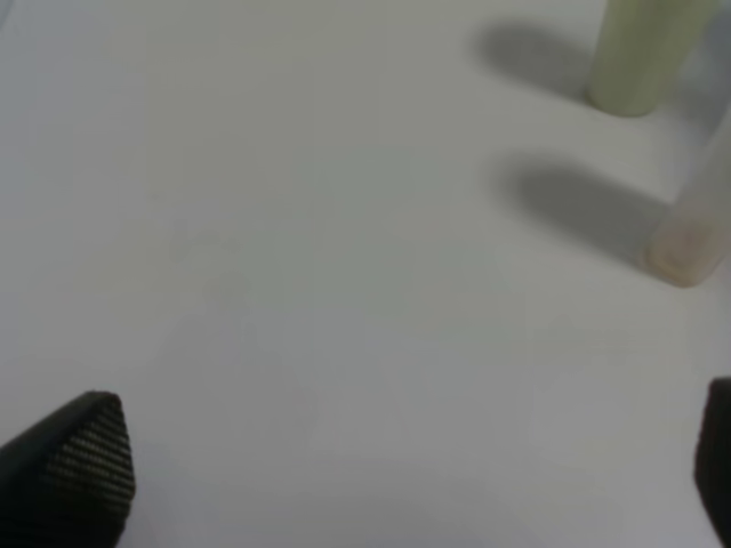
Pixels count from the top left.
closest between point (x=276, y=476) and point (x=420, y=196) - Point (x=276, y=476).
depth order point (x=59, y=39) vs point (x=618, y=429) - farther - Point (x=59, y=39).
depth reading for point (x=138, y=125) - 0.46m.
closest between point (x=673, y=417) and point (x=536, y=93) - Point (x=673, y=417).
